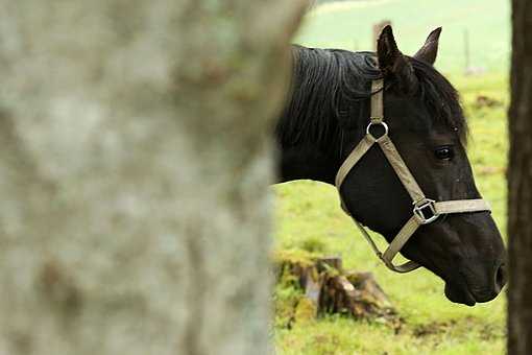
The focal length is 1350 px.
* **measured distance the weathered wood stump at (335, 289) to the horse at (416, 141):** 5.7ft
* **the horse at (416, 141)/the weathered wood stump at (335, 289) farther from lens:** the weathered wood stump
